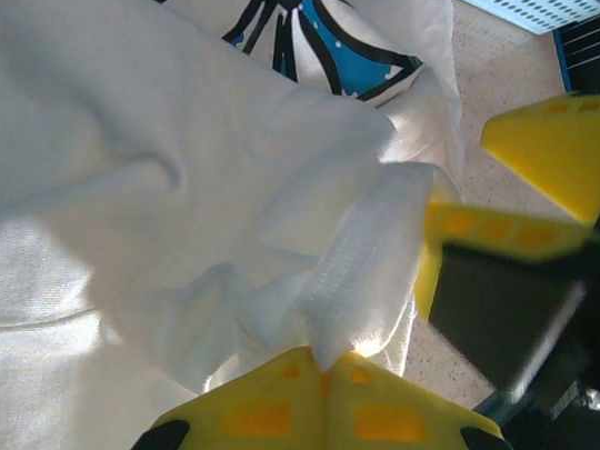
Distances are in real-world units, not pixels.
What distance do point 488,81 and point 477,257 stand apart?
0.41m

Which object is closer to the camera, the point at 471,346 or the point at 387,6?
the point at 471,346

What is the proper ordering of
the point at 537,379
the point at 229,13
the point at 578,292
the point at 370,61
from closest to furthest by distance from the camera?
the point at 578,292
the point at 537,379
the point at 229,13
the point at 370,61

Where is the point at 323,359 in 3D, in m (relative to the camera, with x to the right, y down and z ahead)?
(0.005, 0.026, 0.085)

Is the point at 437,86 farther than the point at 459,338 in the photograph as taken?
Yes

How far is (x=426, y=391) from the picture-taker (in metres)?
0.07

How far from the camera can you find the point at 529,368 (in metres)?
0.12

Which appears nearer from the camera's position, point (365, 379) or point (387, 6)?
point (365, 379)

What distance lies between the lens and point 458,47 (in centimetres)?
42.9

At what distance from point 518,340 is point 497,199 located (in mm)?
354

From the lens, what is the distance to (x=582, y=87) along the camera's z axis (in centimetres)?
61.9

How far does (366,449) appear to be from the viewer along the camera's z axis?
0.192 ft

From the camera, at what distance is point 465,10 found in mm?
447

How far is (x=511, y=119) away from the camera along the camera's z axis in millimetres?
178

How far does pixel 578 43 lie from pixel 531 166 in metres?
0.59

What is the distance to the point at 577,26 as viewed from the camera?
61.3cm

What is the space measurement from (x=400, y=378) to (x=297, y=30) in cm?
17.5

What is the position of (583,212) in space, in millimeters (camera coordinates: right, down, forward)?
(121, -5, 178)

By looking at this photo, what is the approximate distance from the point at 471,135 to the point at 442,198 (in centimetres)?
30.9

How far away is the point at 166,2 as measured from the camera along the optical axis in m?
0.13

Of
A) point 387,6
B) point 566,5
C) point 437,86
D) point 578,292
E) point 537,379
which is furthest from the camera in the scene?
point 566,5

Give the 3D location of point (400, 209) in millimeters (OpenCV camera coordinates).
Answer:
(31, -5, 133)
